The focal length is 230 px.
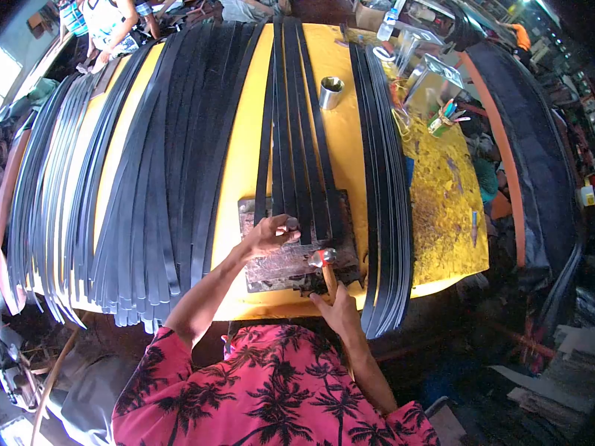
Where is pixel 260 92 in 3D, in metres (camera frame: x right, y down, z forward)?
(-0.120, -0.448, 0.684)

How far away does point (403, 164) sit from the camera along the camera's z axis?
0.665 meters

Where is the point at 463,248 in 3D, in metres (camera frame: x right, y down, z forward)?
(0.574, 0.079, 0.633)

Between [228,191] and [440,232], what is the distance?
65.9 centimetres

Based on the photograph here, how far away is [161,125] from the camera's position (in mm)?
576

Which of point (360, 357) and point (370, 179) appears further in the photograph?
point (370, 179)

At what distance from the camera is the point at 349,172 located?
2.126ft

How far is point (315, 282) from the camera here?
0.578 meters

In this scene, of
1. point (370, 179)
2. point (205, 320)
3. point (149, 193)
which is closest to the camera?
point (205, 320)

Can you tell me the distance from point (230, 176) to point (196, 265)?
0.865ft

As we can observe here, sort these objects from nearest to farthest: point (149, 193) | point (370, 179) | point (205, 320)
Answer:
point (205, 320) < point (149, 193) < point (370, 179)

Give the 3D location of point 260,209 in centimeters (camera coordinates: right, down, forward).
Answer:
(-9.6, -3.6, 58.7)

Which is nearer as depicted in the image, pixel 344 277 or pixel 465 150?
pixel 344 277

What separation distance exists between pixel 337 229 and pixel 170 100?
0.675 m

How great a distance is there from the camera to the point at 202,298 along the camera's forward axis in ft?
1.249

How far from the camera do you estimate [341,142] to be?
667mm

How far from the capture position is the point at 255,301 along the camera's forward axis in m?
0.568

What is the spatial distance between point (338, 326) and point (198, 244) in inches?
16.06

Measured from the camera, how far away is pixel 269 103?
68.0 cm

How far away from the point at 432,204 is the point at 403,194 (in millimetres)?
129

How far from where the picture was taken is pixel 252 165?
631mm

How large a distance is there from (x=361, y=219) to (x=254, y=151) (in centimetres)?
36.6
